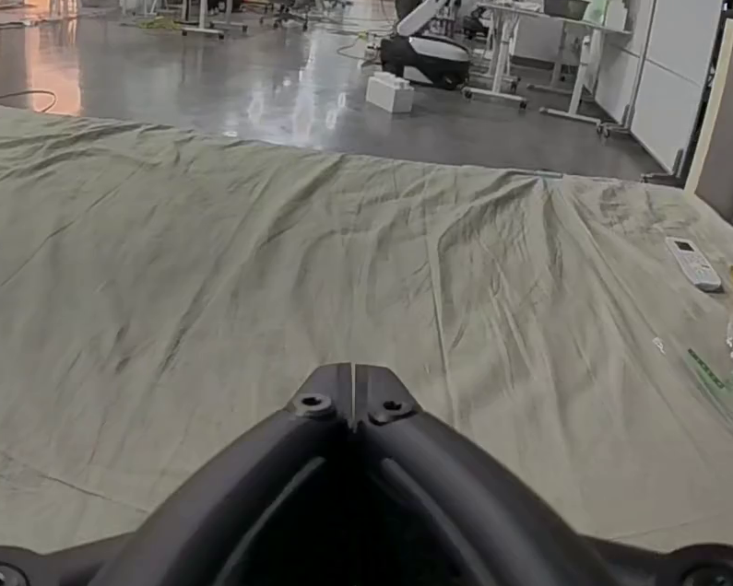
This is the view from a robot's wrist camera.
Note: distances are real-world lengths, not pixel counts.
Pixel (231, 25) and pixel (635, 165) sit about 460.4 cm from each other.
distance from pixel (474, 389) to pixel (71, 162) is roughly 72.3 cm
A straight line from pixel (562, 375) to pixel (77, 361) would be 46.0 cm long.
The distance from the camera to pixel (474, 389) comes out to 48.9 cm.
